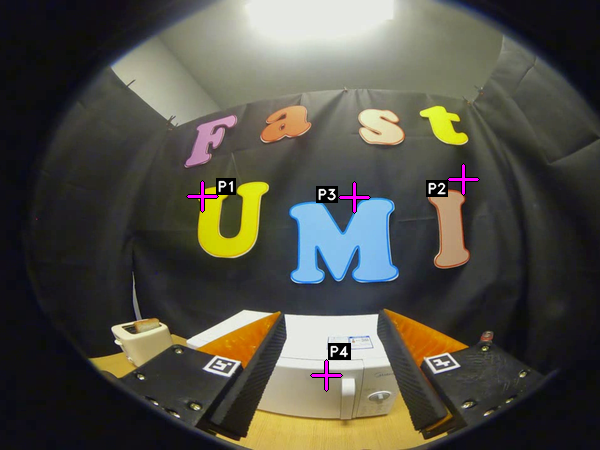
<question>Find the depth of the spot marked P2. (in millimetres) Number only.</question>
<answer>540</answer>
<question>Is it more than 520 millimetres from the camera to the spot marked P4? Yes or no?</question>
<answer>No</answer>
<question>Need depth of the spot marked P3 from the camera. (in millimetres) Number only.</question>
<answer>610</answer>
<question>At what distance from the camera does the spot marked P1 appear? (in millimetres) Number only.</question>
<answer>741</answer>
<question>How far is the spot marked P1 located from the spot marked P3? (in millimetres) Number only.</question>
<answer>571</answer>
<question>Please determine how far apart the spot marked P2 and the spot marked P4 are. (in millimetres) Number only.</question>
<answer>774</answer>
